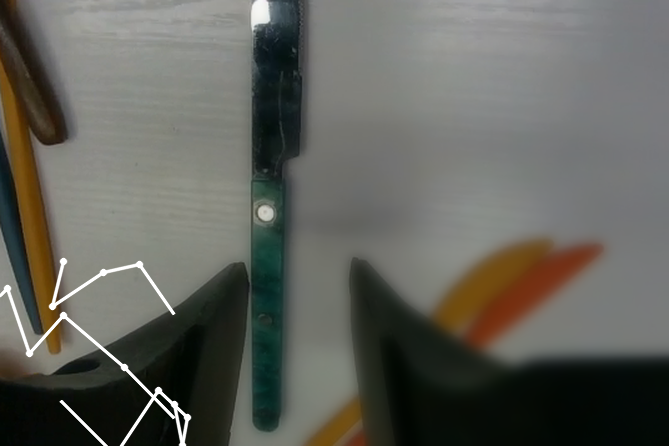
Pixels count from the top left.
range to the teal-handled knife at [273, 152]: 17 centimetres.
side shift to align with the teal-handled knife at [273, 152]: Left 1 centimetre.
